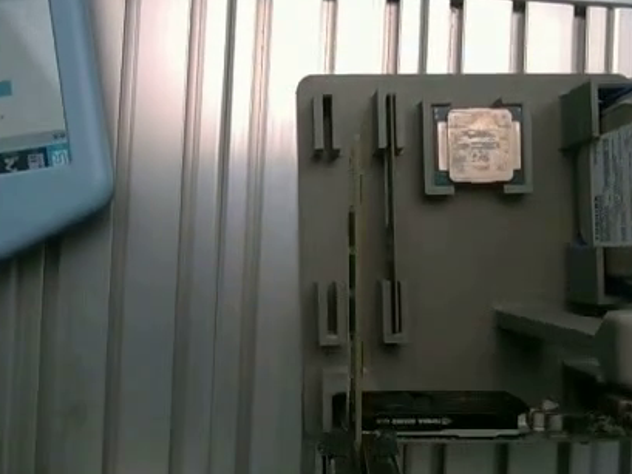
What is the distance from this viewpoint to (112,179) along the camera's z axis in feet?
1.097

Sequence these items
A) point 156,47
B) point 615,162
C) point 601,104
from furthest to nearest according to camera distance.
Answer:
point 156,47 > point 601,104 > point 615,162

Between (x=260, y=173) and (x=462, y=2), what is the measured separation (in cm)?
16.8

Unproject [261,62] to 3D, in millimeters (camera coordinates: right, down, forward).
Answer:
(-33, -107, 375)

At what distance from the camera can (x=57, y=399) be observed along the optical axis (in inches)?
14.07

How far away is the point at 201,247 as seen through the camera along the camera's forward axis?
14.37 inches

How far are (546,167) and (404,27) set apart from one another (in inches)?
4.83

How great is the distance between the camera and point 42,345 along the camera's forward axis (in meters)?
0.358

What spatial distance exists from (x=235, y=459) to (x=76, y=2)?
276 mm

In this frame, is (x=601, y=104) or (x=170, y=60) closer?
(x=601, y=104)

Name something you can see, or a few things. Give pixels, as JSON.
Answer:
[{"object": "ram", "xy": [359, 258]}]

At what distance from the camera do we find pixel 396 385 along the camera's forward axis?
0.357 m

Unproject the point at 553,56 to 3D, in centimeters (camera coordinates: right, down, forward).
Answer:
(14.9, -11.3, 38.0)

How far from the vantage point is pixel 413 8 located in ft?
1.242

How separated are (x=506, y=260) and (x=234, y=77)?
198 mm

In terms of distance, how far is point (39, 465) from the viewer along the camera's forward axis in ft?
1.166

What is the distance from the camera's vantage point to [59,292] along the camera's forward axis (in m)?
0.360
